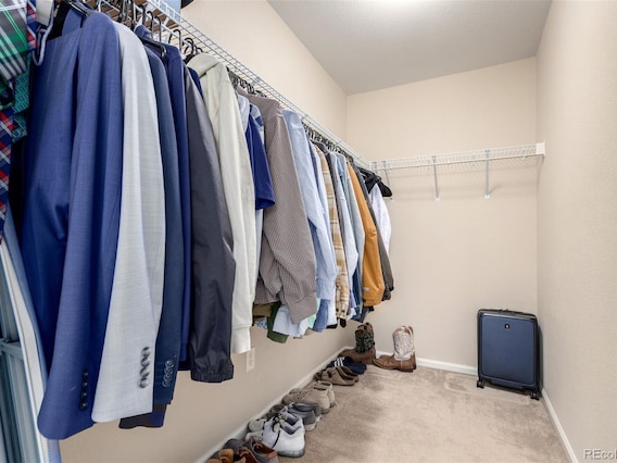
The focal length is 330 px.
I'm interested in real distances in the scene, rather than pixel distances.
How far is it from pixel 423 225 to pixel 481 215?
458mm

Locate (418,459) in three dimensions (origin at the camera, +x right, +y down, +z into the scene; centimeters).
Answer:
(53, 109, 158)

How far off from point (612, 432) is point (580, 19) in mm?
1641

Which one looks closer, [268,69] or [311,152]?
[311,152]

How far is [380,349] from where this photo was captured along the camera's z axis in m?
3.00

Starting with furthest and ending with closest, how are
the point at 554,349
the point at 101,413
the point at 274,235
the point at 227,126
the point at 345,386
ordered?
the point at 345,386 > the point at 554,349 > the point at 274,235 > the point at 227,126 > the point at 101,413

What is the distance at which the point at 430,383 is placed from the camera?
2.44 m

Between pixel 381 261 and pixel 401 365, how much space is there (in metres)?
1.15

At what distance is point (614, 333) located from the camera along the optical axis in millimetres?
1098

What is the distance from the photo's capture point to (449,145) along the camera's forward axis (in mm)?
2780

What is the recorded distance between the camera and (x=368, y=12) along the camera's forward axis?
205 centimetres

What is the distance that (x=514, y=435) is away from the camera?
1786mm

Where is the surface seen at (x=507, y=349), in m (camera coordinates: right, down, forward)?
(1.40, 0.83, 2.32)

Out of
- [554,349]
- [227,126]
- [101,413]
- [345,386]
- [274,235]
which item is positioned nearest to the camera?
[101,413]

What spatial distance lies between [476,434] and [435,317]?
109cm

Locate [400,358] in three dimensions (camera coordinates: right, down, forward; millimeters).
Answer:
(754, 1041, 2714)

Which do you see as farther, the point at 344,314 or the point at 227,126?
the point at 344,314

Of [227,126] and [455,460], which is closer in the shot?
[227,126]

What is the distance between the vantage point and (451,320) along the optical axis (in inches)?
108

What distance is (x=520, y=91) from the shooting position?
2576 mm

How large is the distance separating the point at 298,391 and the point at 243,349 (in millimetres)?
1449

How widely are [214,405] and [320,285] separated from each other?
85 centimetres

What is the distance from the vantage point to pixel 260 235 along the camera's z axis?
3.44ft
